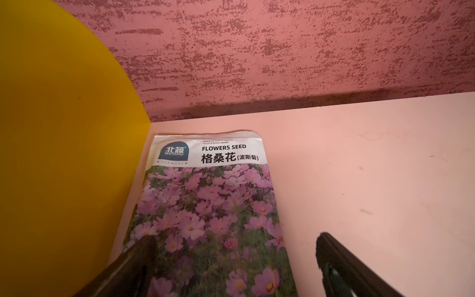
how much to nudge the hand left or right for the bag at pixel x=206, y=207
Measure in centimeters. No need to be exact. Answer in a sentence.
The left-right offset of the bag at pixel x=206, y=207 with respect to the end effector is 2 cm left.
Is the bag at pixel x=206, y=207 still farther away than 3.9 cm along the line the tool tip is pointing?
nope
